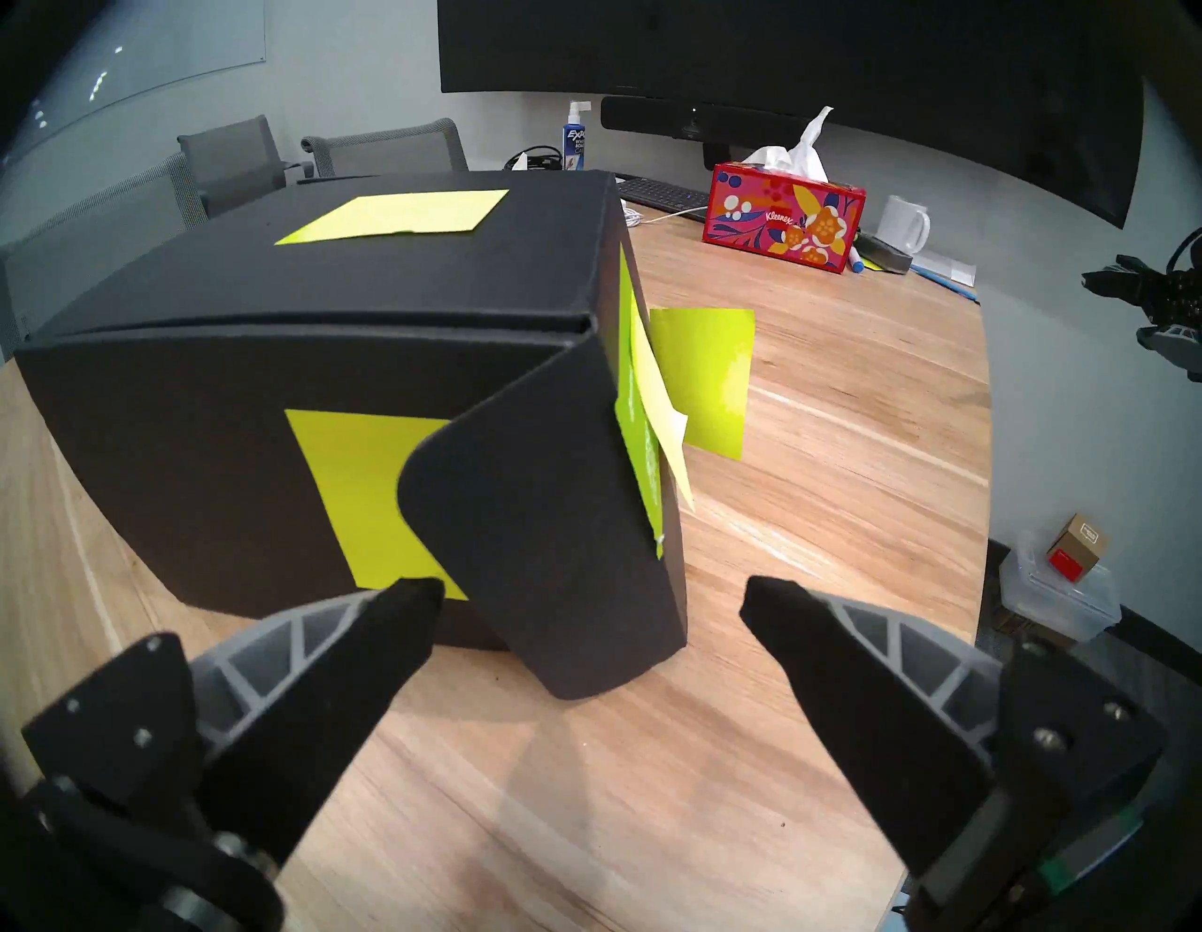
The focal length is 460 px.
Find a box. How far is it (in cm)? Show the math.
Pixel: (782, 215)
Endpoints: (709, 201), (855, 232)
Span in pixels = sqrt((855 - 709)^2 + (232 - 201)^2) = 149 px
True span: about 22.4 cm
Distance = focal length * true span / span in pixels = 460 * 22.4 / 149 = 69.2 cm
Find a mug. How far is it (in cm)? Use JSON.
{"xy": [903, 228], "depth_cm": 76.9}
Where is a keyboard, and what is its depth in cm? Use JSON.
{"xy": [661, 195], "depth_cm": 94.4}
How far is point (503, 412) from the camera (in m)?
0.09
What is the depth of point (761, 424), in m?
0.34
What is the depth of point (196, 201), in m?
0.67
